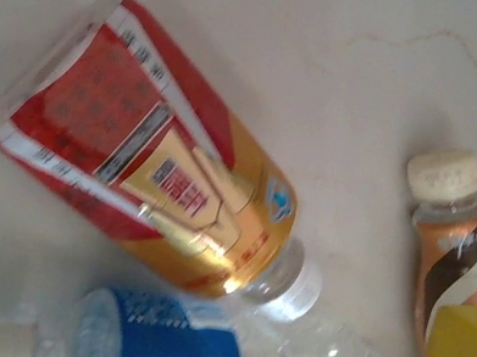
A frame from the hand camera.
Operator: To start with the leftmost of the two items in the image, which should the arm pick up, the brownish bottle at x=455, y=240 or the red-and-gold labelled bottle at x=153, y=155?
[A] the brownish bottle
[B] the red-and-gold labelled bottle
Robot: [B] the red-and-gold labelled bottle
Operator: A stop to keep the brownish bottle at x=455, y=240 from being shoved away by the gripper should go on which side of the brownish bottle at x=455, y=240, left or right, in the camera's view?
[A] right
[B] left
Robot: [A] right
